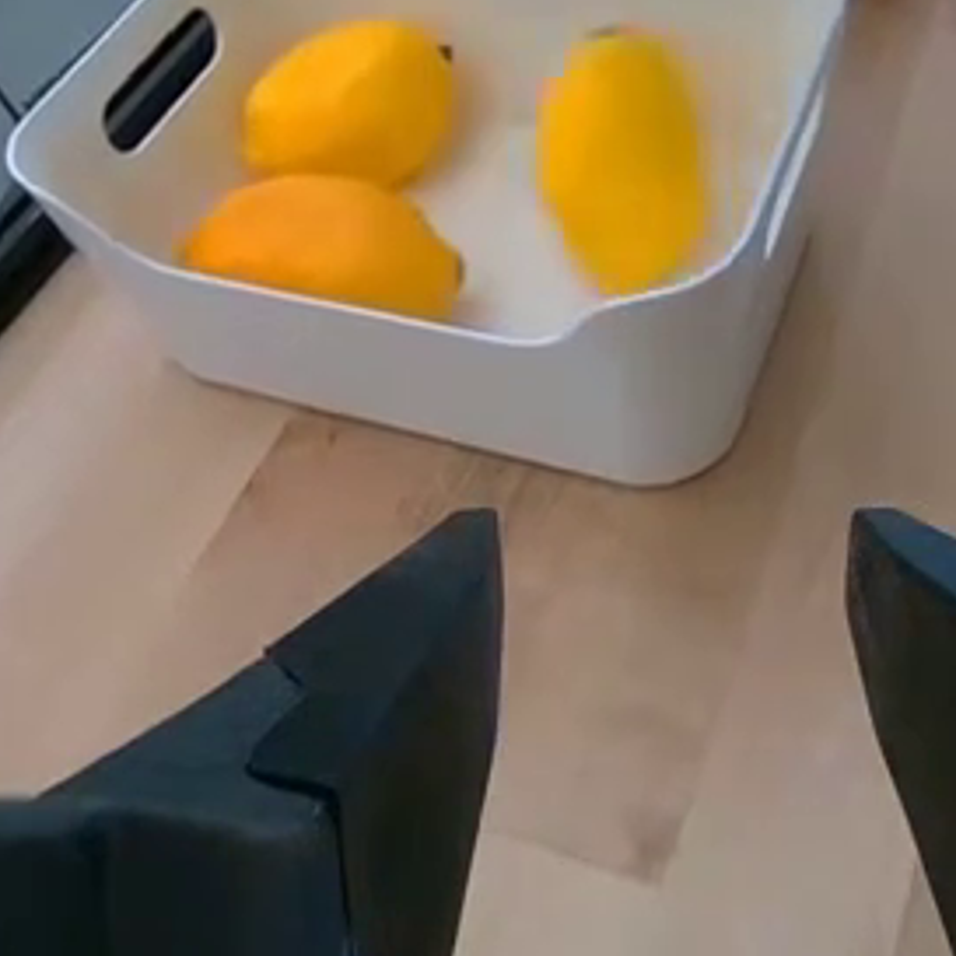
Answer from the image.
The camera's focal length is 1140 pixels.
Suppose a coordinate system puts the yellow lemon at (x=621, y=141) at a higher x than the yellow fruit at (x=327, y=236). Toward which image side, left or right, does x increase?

right

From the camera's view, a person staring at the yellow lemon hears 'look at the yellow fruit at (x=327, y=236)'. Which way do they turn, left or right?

left

